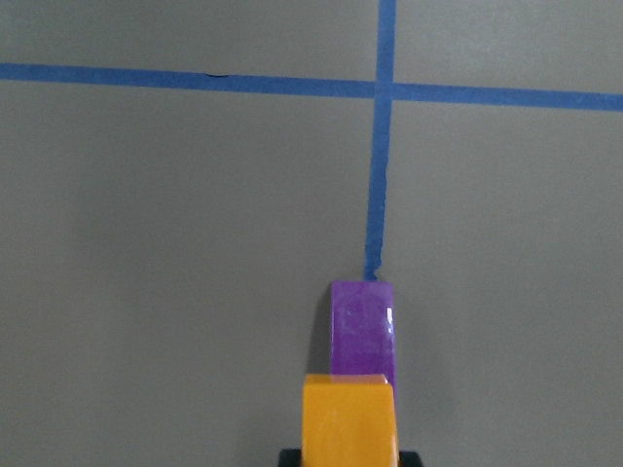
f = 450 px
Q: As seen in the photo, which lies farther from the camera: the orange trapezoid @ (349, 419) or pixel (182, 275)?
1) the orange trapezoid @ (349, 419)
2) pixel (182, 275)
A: 2)
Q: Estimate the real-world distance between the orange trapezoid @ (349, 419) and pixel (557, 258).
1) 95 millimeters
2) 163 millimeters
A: 2)
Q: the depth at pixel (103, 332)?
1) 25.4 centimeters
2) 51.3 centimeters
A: 1)
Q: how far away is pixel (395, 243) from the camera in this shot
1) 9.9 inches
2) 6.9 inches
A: 1)
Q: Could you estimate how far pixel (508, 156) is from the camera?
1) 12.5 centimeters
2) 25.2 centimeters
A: 2)
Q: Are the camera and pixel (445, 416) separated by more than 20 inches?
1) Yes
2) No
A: 2)
